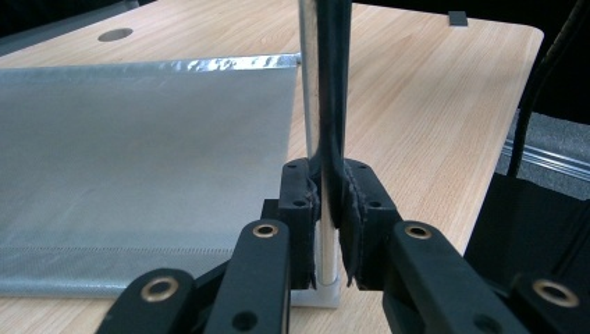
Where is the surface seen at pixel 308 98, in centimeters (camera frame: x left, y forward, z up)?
(-0.3, 7.6, 1.7)

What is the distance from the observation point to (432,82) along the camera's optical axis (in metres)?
0.288

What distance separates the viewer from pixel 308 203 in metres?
0.080

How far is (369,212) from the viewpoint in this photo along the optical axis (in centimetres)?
7.5

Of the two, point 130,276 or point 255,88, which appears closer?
point 130,276

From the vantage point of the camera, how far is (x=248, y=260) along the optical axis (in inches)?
2.40

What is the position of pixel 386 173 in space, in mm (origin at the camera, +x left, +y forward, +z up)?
(-63, 210, -4)

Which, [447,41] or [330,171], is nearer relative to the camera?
[330,171]

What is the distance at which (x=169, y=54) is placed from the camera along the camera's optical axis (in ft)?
1.244

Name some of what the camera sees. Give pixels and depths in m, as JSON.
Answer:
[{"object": "upright metal post", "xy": [316, 105], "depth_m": 0.075}]

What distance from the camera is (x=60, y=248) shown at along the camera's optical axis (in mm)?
186

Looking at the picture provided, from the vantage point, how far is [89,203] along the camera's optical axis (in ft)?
0.693

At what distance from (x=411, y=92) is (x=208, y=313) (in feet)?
0.886

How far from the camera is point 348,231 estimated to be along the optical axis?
0.085 metres

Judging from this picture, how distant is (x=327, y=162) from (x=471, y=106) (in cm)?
23.0

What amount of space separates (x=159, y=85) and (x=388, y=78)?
0.791 feet

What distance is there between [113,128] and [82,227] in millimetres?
111
